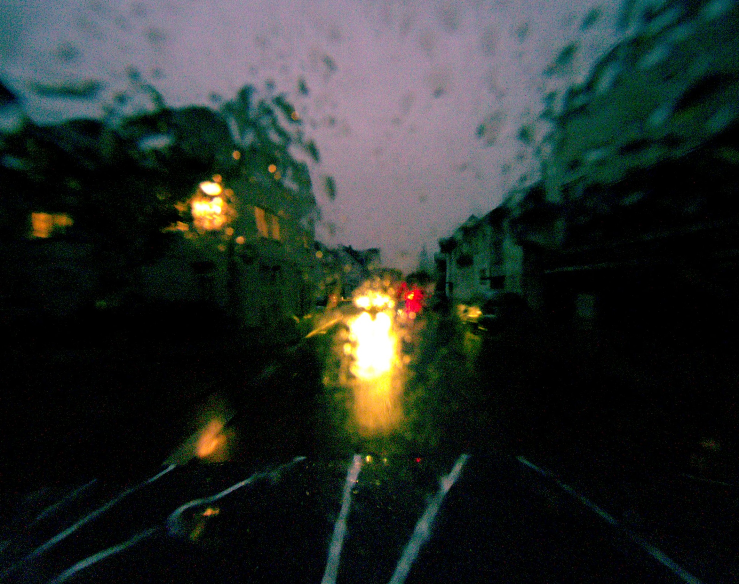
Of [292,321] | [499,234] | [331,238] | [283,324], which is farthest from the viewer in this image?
[331,238]

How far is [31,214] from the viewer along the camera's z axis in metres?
13.5

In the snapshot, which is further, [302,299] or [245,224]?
[302,299]

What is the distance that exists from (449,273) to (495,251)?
17.2 meters

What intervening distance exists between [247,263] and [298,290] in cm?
663

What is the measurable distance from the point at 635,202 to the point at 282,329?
13.2 metres

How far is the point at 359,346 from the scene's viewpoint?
9758mm

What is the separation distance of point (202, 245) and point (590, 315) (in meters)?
14.6

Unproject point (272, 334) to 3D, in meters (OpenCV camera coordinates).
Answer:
(-3.90, 1.72, 12.57)

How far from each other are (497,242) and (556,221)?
1112 cm

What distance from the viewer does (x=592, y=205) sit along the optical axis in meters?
11.1

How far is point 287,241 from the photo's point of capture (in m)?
16.3

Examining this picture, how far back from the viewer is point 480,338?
36.3 feet

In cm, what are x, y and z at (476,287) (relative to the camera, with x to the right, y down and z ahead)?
(963, -36, 2917)

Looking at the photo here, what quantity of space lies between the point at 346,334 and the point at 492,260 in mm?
15916

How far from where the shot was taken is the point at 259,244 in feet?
43.7

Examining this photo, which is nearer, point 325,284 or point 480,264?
point 480,264

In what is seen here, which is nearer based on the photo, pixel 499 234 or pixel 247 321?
pixel 247 321

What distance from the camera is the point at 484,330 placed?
42.3 ft

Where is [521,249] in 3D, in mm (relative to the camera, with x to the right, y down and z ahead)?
(9095, -2568, 19439)

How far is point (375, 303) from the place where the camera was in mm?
29042

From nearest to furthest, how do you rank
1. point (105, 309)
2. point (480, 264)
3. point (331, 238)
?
point (105, 309), point (480, 264), point (331, 238)

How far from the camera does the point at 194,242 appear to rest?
1230cm
